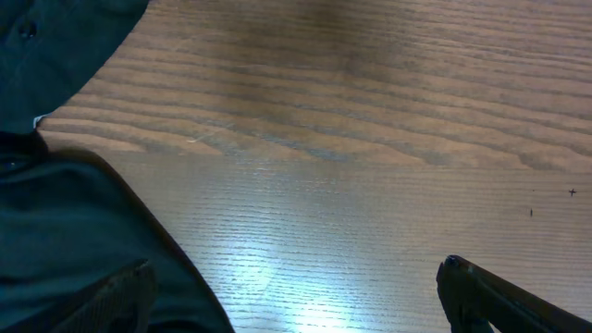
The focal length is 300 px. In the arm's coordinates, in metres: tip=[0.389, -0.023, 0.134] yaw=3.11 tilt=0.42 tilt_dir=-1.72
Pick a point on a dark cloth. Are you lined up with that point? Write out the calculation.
Dark cloth: at (80, 229)
Where the gripper would land: (287, 202)
Gap right in the image: about -0.155 m
Gap up in the image: about -0.021 m
Image right, in the arm's axes = (cos(yaw), sin(yaw)) = (cos(3.11), sin(3.11)) = (-1.000, 0.032)
Image up, in the arm's axes = (-sin(yaw), cos(yaw)) = (-0.032, -1.000)
Move = gap right * image right + gap up * image up = -0.155 * (-1.000, 0.032) + (-0.021) * (-0.032, -1.000) = (0.156, 0.016) m
Goal = tip + move = (0.389, -0.023) + (0.156, 0.016) = (0.545, -0.007) m
Length of the move = sqrt(0.156^2 + 0.016^2) = 0.157 m
Lined up (within 0.02 m)? 0.157 >= 0.02, so no
